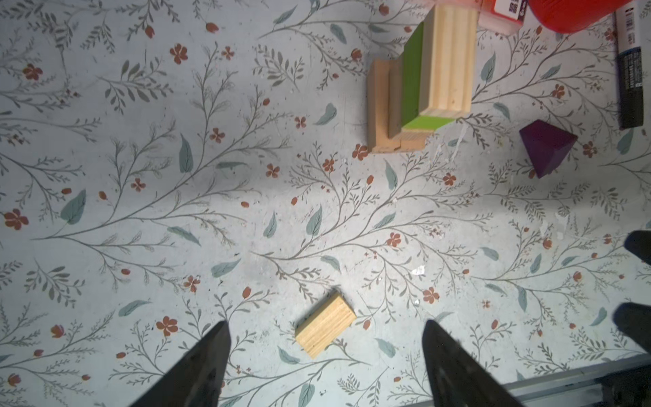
- Ignoring left and right, is the dark purple block near 548,141 up or down from the tan block near 333,317 in the picture?
- Up
- Is the tan block near 333,317 wider than what fits between fingers that open to 6 cm? Return a boolean.
- False
- The dark purple block near 548,141 stays put; if you carried the tan block near 333,317 there, would you move it right or left across the image?
- Right
